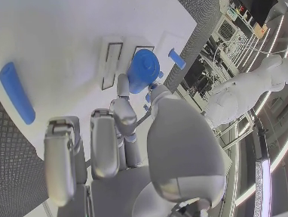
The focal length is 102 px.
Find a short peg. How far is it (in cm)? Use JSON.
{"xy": [176, 59], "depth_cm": 21.4}
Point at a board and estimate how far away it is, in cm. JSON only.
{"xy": [113, 65], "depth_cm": 11.6}
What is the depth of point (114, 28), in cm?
9.5
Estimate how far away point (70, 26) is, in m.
0.062
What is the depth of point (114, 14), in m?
0.085
